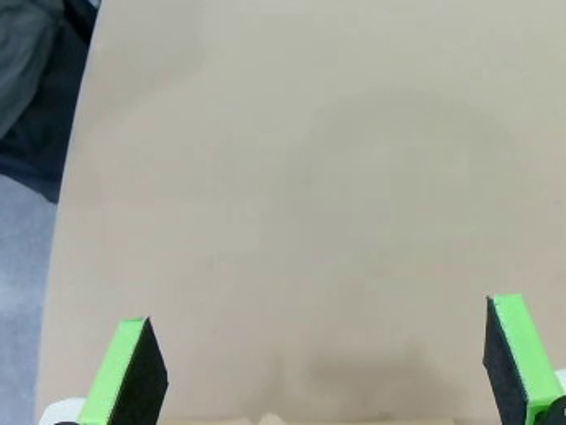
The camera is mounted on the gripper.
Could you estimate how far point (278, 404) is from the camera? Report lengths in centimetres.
The depth of point (278, 404) is 46.0 cm.
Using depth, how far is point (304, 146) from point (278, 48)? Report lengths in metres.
Going straight from point (304, 146) to point (278, 48) covers 0.102 m.
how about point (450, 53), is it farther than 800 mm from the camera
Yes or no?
no
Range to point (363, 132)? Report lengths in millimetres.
The estimated depth of point (363, 132) from the camera is 497 mm.
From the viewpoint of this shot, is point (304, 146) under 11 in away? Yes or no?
no
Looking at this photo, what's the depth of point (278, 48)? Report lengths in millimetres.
The z-distance from the camera to point (278, 48) is 534 mm.
